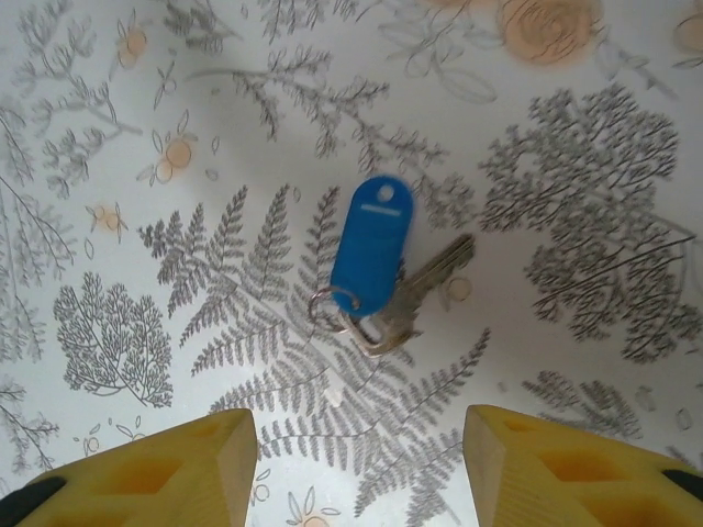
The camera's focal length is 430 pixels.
- What is the distance between the camera and the blue key at column 378, row 247?
a: 3.5 inches
b: 5.7 inches
- b
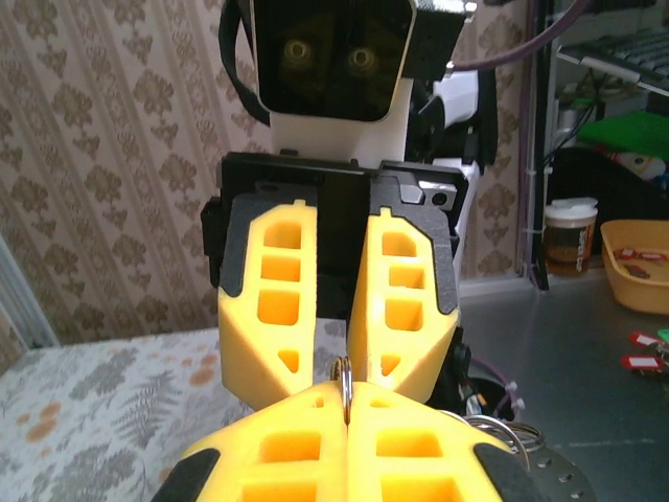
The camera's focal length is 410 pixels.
- What is the distance between the camera and the coffee cup at column 569, row 237?
a: 28.7 inches
b: 15.6 inches
- a
